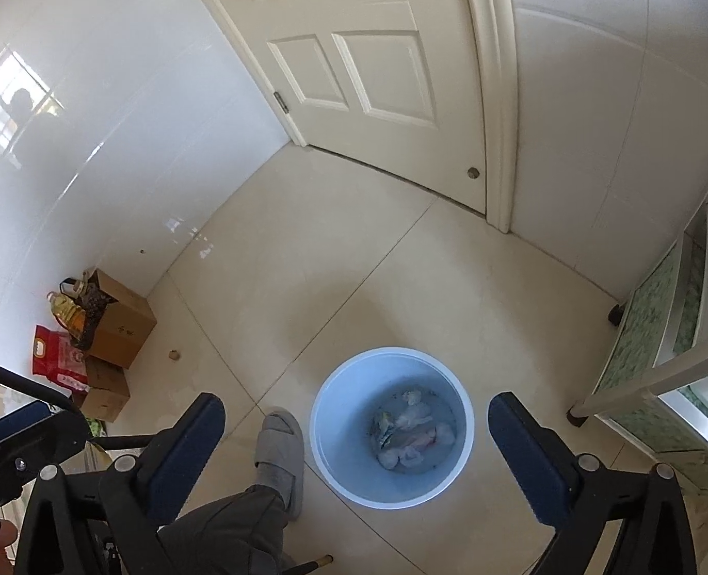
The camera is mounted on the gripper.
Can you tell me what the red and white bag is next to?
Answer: Cardboard boxes
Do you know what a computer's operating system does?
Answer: It manages the computer's hardware and lets other programs run on it.
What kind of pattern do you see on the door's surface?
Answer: Raised rectangular panels
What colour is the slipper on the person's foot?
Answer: Grey
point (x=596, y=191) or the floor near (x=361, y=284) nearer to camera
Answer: point (x=596, y=191)
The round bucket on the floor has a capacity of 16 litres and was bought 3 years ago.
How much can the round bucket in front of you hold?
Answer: The bucket can hold 16 litres.
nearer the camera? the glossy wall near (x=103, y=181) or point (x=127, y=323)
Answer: the glossy wall near (x=103, y=181)
